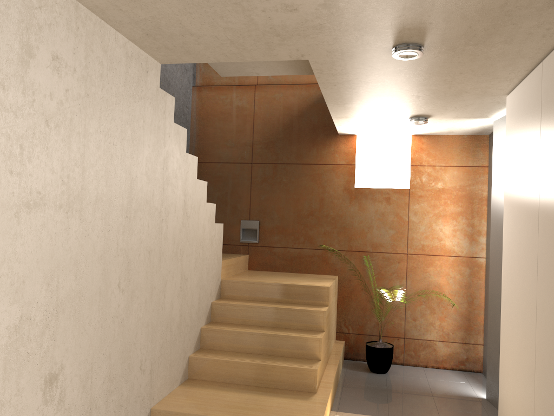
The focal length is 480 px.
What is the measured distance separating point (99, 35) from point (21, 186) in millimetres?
971

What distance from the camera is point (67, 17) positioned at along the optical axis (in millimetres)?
2254

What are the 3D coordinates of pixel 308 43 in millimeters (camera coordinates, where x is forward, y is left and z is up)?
(2740, -178, 941)

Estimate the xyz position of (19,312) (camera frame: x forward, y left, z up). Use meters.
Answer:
(2.02, 1.08, -0.44)

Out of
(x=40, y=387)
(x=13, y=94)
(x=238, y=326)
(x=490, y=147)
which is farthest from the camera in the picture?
(x=490, y=147)

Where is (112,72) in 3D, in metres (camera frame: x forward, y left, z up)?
(2.65, 0.91, 0.74)

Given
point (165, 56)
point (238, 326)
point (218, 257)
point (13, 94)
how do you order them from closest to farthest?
point (13, 94) → point (165, 56) → point (238, 326) → point (218, 257)

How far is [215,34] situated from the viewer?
8.78ft

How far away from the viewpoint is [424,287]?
205 inches

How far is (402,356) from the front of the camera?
5233mm

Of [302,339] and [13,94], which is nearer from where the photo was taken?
[13,94]

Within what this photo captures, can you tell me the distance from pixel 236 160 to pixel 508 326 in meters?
3.44

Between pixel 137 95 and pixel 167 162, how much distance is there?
0.59 meters

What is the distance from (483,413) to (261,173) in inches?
129

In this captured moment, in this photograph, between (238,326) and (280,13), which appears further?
(238,326)

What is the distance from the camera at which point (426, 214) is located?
5239mm

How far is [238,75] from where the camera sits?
14.4 ft

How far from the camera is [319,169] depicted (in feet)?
18.0

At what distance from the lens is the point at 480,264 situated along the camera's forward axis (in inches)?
201

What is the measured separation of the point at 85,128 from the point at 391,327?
399 centimetres

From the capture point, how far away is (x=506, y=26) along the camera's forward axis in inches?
95.1

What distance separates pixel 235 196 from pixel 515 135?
321 centimetres

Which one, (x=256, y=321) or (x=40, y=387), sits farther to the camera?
(x=256, y=321)
